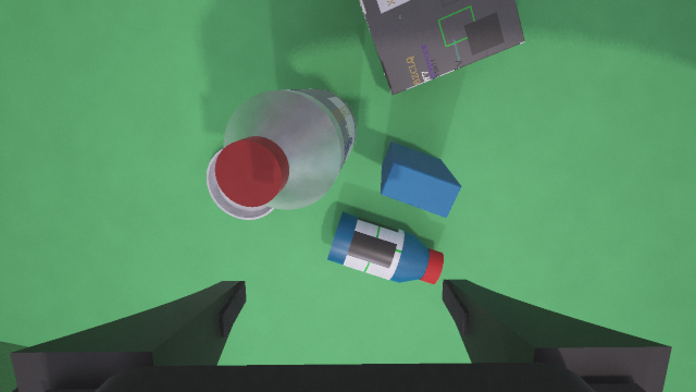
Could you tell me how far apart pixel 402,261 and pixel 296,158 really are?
About 16 centimetres
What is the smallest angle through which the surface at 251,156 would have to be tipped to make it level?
About 0°
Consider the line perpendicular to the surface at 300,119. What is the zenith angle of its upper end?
About 57°
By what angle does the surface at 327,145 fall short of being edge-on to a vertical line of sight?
About 33°
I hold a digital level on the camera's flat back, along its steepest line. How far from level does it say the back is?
About 19°
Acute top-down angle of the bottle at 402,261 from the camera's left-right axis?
About 17°
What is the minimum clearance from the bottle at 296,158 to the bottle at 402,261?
About 4 centimetres
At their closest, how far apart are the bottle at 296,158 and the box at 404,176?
About 3 centimetres
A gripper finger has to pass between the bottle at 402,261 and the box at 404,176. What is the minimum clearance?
About 5 centimetres
